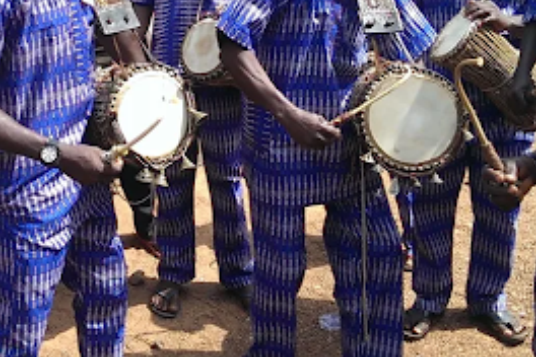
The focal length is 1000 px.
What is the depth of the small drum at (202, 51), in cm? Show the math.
Endpoints: (203, 18), (219, 86)
True size: about 32.3 cm
Apparent size = sqrt((219 - 203)^2 + (86 - 18)^2) = 70 px
Distance from the camera = focal length * true size / apparent size = 1000 * 32.3 / 70 = 461.4 cm
